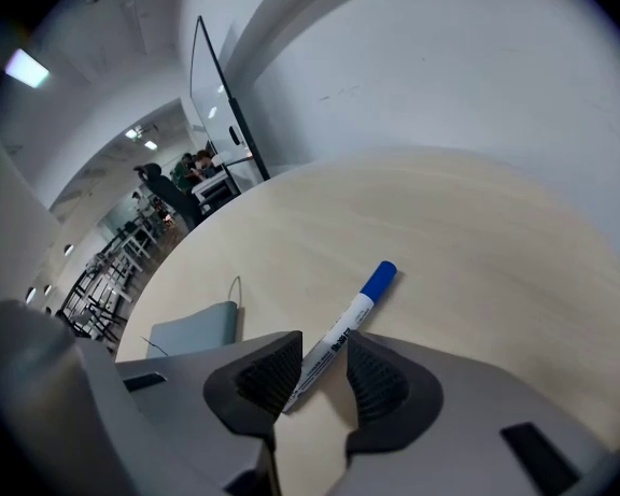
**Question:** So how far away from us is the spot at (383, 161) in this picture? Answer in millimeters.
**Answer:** 383 mm

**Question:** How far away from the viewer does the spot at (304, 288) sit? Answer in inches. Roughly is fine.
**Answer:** 6 in

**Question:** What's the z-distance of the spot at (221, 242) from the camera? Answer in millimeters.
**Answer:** 322 mm

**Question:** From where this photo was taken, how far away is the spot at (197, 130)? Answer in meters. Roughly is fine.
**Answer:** 2.20 m

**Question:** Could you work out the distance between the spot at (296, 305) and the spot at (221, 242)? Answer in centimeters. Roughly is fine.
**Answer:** 25 cm

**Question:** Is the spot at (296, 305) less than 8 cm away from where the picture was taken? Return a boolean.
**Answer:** false

